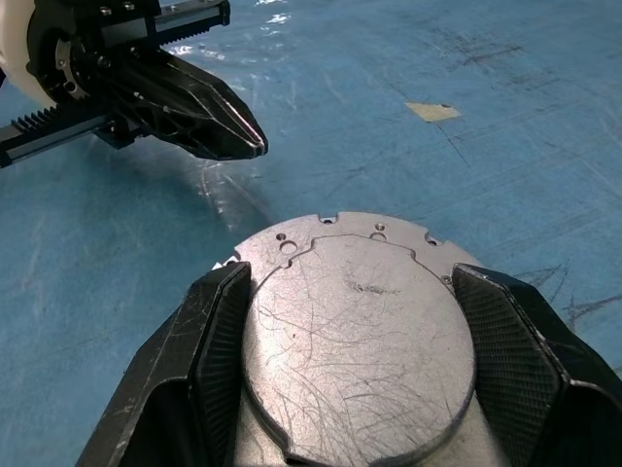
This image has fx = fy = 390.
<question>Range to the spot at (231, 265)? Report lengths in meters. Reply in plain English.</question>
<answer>The estimated depth of the spot at (231, 265) from the camera is 0.097 meters.</answer>
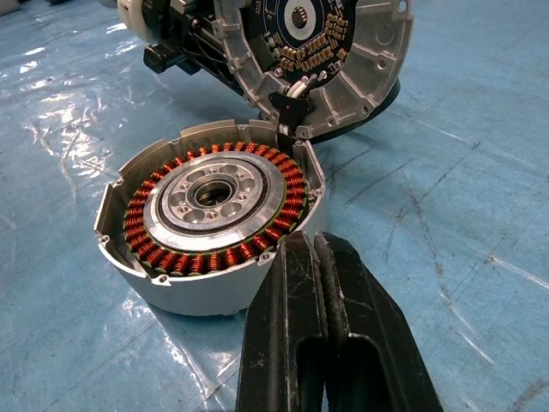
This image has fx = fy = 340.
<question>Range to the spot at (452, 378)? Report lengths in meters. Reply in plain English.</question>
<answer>The estimated depth of the spot at (452, 378) from the camera is 0.104 meters.</answer>
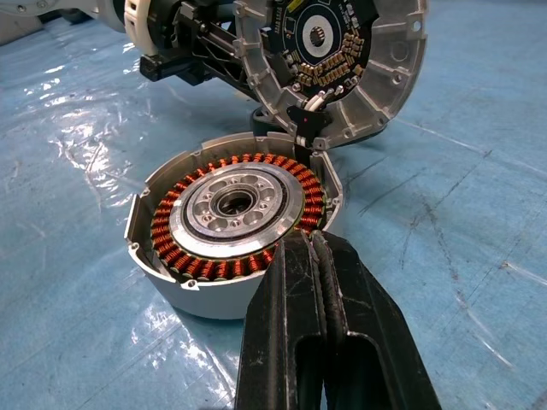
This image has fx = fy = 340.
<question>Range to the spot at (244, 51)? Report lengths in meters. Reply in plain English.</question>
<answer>The estimated depth of the spot at (244, 51) from the camera is 0.160 meters.</answer>
